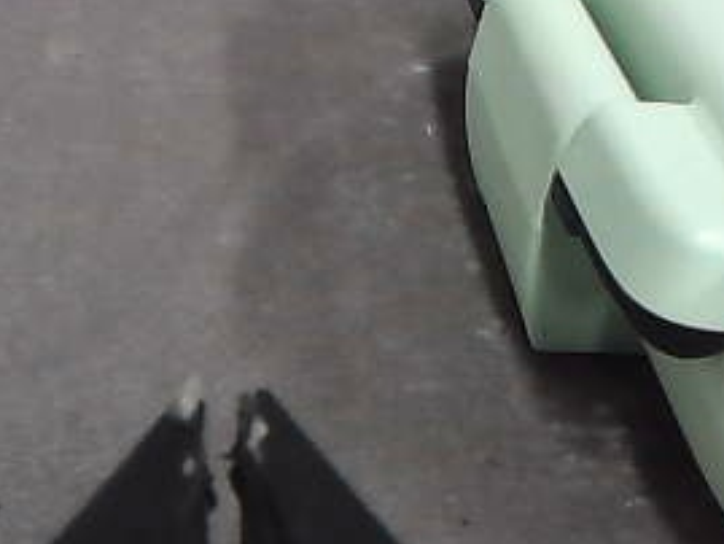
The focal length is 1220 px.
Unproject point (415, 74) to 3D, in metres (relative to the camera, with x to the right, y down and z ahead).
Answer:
(0.019, -0.068, 0.420)

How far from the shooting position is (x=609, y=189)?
0.251 metres

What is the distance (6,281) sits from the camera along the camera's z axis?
30.9cm

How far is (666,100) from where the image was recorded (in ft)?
0.896

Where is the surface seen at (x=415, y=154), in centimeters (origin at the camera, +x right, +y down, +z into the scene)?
(1.7, -3.6, 38.1)

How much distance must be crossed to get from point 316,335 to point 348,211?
0.179ft

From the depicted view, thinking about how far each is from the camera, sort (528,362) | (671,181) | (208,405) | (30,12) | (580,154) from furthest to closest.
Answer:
1. (30,12)
2. (528,362)
3. (208,405)
4. (580,154)
5. (671,181)

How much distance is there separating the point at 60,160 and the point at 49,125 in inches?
0.78

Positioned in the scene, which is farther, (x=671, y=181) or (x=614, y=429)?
(x=614, y=429)

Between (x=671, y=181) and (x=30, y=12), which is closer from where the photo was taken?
(x=671, y=181)

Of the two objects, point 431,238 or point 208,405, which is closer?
point 208,405

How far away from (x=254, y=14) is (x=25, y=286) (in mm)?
170

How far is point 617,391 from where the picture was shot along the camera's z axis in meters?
0.312

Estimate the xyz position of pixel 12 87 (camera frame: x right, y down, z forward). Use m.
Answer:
(-0.112, -0.059, 0.379)

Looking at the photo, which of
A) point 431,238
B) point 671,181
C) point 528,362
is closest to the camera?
point 671,181

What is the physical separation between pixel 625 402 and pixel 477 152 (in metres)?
0.081

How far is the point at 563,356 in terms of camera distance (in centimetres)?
31.9

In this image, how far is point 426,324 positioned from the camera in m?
0.321

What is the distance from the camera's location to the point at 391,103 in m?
0.402

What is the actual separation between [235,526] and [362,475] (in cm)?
3.1

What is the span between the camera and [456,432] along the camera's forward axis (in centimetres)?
29.4

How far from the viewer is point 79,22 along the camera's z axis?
41.6 centimetres
